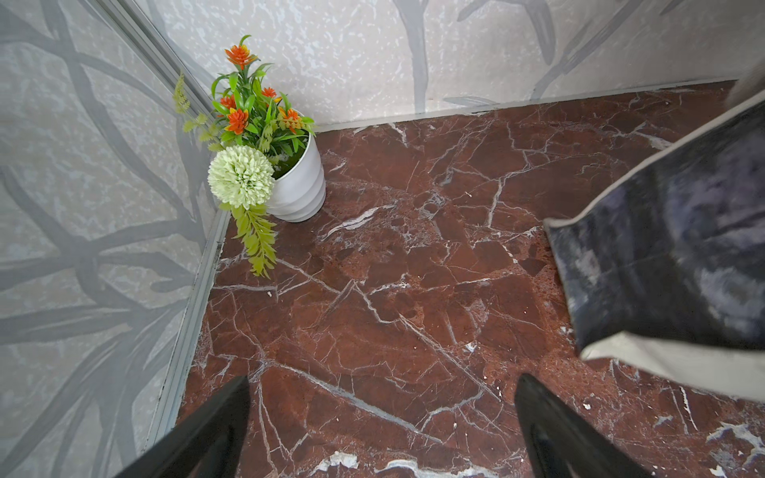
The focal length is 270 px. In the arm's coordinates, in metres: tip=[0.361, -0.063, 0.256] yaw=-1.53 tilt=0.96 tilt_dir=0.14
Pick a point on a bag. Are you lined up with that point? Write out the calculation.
Bag: pixel (671, 257)
Spot straight below the gripper: (410, 389)
Offset right in the picture ≈ 0.211 m
Offset up in the picture ≈ 0.082 m
Picture right, in the arm's axes = (cos(yaw), sin(yaw)) = (cos(-1.53), sin(-1.53)) = (0.041, -0.999)
Picture up, in the arm's axes = (-sin(yaw), cos(yaw)) = (0.999, 0.041)
Move = offset right · picture right + offset up · picture up = 0.211 · (0.041, -0.999) + 0.082 · (0.999, 0.041) = (0.091, -0.207) m
Goal = tip + move = (0.361, -0.063) + (0.091, -0.207) = (0.452, -0.270) m
Length of the move = √(0.091² + (-0.207)²) = 0.226 m
Lined up (within 0.02 m)? 0.226 ≥ 0.02, so no
